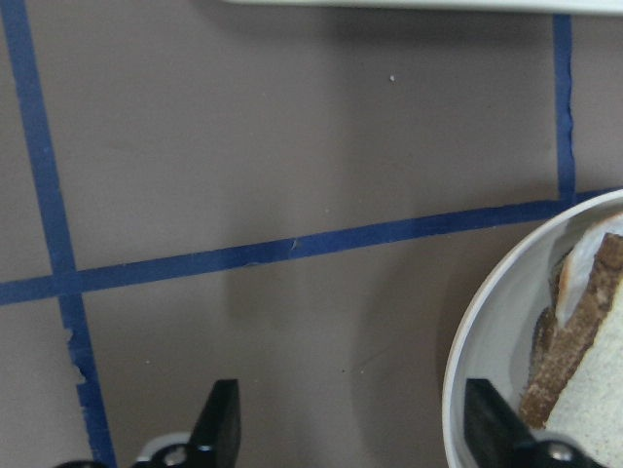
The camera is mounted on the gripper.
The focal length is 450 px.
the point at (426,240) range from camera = 0.218 m
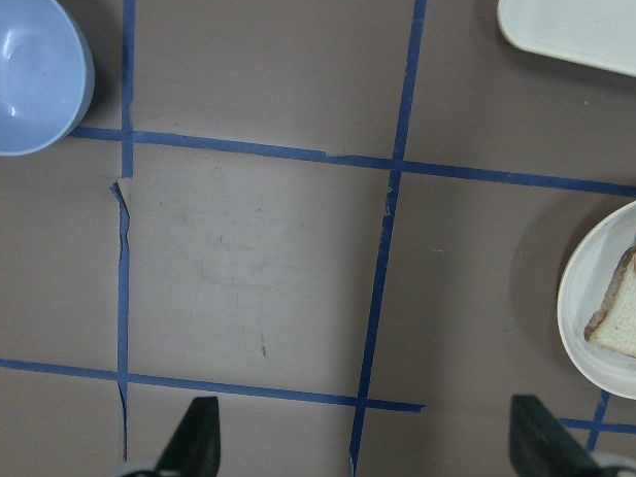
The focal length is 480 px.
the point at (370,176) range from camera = 0.429 m
